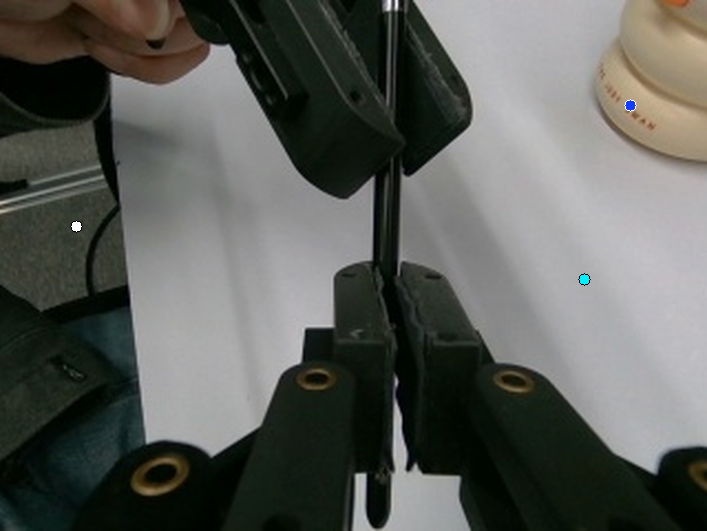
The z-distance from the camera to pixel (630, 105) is 25.2 cm.
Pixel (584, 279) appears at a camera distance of 22.7 cm.
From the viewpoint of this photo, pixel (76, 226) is 106.8 cm away.
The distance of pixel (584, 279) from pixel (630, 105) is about 10.0 cm.
